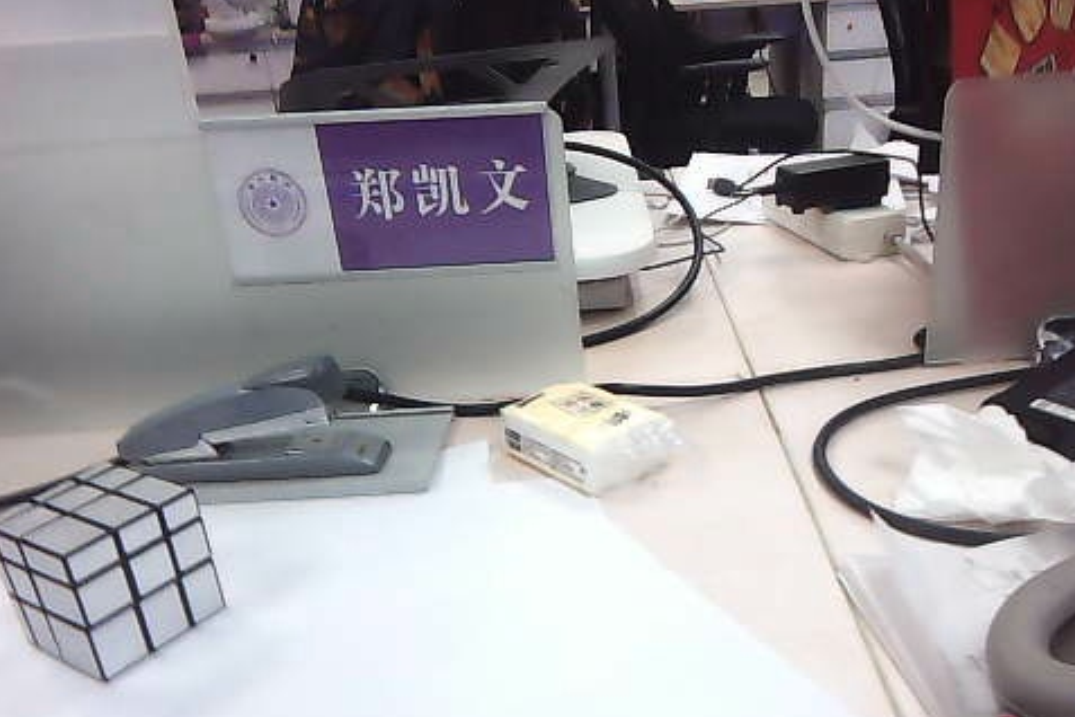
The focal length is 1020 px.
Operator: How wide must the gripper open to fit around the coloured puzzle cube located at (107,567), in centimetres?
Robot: 7.9cm
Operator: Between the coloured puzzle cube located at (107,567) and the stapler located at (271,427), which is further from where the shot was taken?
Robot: The stapler
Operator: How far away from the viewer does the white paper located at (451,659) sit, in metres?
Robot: 0.397m
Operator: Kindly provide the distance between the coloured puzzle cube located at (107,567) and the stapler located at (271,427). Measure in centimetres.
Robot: 15.4cm
